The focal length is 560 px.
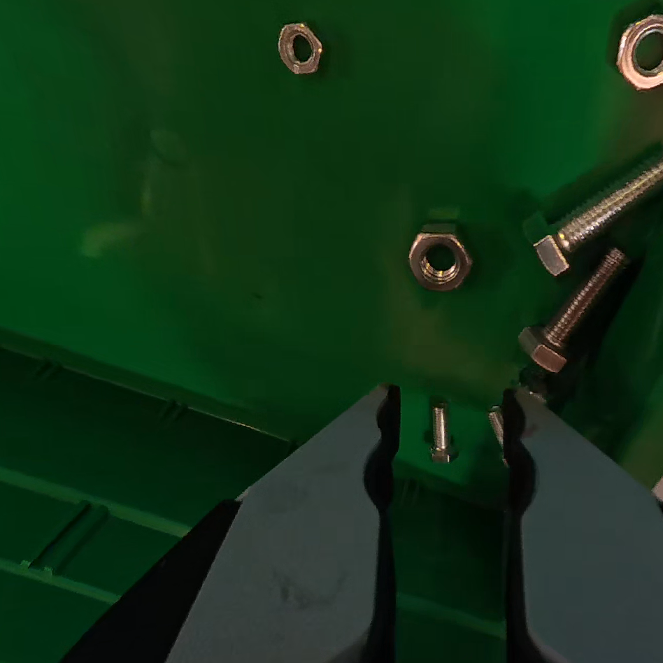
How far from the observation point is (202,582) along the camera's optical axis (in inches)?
3.13

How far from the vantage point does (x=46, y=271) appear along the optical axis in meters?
0.215

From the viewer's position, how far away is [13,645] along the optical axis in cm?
15.2

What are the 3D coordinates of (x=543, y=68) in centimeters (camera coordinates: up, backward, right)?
(5.8, -13.8, 5.1)

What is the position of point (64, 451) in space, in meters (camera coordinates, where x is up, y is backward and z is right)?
(-0.043, -0.202, -0.083)

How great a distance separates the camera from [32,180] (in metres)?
0.201

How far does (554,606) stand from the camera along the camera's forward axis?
0.065 metres

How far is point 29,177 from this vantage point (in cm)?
20.0

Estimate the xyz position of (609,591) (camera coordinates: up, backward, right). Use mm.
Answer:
(-36, -66, 38)

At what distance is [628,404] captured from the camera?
124 mm

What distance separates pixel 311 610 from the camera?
0.234 ft

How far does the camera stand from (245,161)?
6.87 inches
